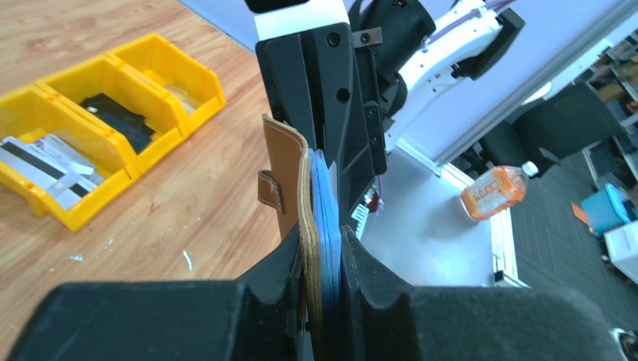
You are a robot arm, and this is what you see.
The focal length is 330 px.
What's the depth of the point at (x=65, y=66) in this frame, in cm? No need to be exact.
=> Roughly 57 cm
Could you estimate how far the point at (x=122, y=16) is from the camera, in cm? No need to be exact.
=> Roughly 70 cm
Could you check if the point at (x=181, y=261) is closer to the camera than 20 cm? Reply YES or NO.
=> NO
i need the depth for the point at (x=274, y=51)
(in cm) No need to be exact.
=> Roughly 18 cm
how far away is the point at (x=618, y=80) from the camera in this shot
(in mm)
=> Roughly 4815 mm
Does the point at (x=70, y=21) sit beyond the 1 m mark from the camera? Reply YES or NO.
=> NO
